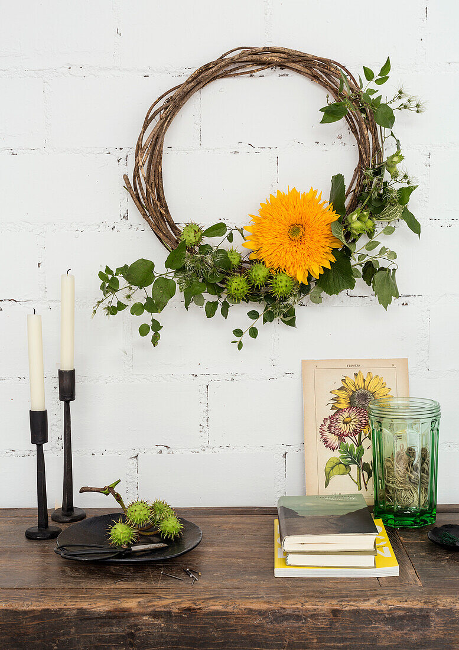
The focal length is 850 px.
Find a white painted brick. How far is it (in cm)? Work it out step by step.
Pixel: (113, 110)
Edge pixels: (51, 110), (192, 111)
Size in pixels = sqrt((192 - 51)**2 + (111 - 110)**2) = 141 px
True size ~ 23.8 cm
Distance = focal length * true size / size in pixels = 850 * 23.8 / 141 = 143.5 cm
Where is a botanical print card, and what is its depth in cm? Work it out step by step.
Pixel: (344, 420)
Edge pixels: (326, 493), (360, 358)
Size in pixels = sqrt((360 - 326)**2 + (493 - 358)**2) = 139 px
True size ~ 23.4 cm
Distance = focal length * true size / size in pixels = 850 * 23.4 / 139 = 143.1 cm
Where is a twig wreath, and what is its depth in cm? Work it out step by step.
Pixel: (284, 221)
Edge pixels: (94, 312), (422, 109)
Size in pixels = sqrt((422 - 94)**2 + (312 - 109)**2) = 386 px
True size ~ 62.8 cm
Distance = focal length * true size / size in pixels = 850 * 62.8 / 386 = 138.3 cm
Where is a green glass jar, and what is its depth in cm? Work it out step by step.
Pixel: (404, 460)
Edge pixels: (403, 397), (406, 527)
Size in pixels = sqrt((406 - 403)**2 + (527 - 397)**2) = 130 px
True size ~ 20.5 cm
Distance = focal length * true size / size in pixels = 850 * 20.5 / 130 = 134.0 cm
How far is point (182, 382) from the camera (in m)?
1.456
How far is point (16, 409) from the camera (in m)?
1.467
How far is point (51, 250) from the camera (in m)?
1.445
